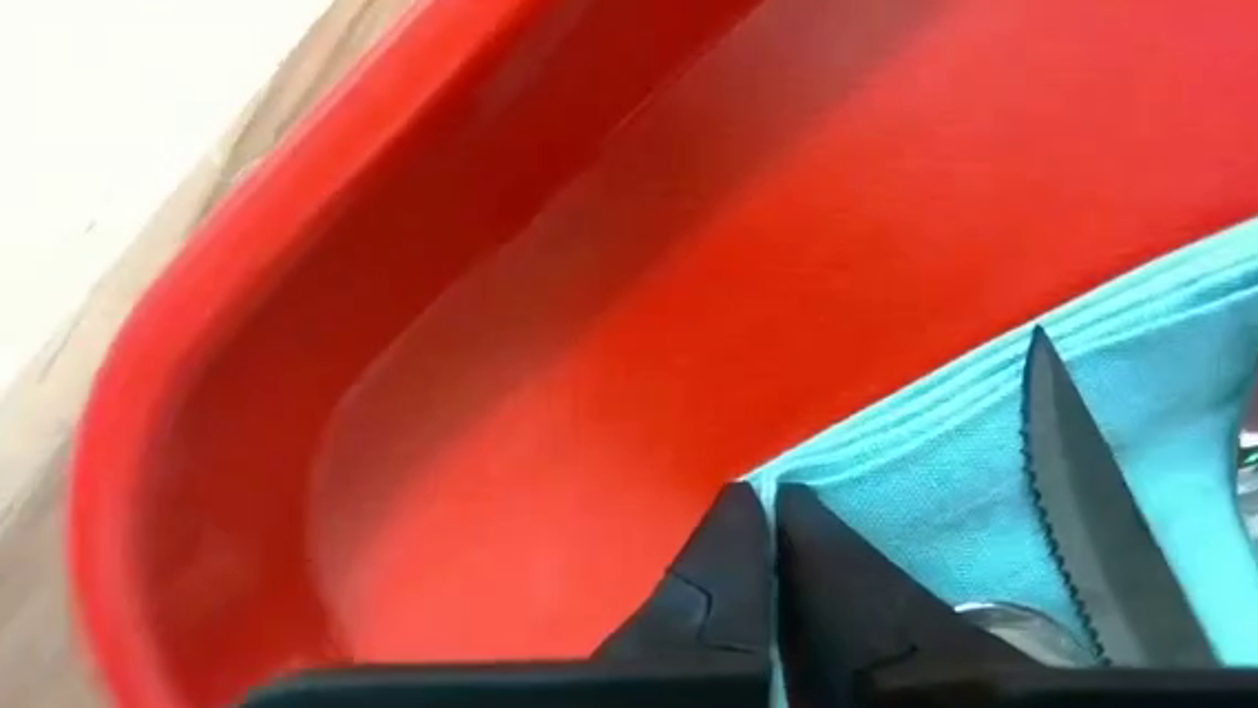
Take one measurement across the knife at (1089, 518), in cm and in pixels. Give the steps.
Real span ≈ 1.6 cm
Edges: (1048, 540), (1132, 496)
Span in the image = sqrt((1132 - 1048)^2 + (540 - 496)^2) = 95 px
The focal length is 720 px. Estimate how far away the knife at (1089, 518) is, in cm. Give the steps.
Distance = focal length * real span / span in the image = 720 * 1.6 / 95 = 12.1 cm
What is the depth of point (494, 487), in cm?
11.8
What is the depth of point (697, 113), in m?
0.101
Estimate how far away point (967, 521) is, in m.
0.117
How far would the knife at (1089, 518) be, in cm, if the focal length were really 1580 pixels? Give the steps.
Distance = focal length * real span / span in the image = 1580 * 1.6 / 95 = 26.6 cm
